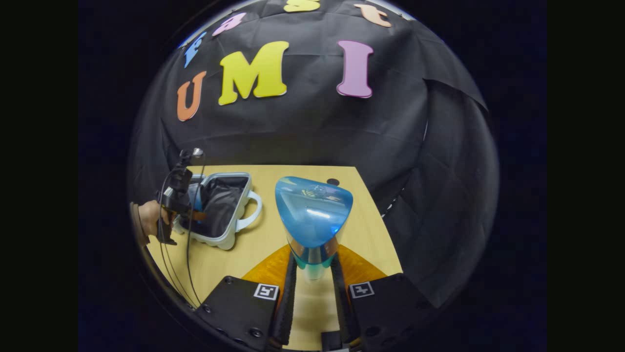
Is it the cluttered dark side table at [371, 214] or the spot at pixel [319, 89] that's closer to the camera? no cluttered dark side table visible
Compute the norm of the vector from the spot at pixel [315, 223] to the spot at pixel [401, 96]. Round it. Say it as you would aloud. eighty-nine centimetres
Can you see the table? yes
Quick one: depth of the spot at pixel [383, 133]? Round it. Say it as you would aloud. seventy-two centimetres
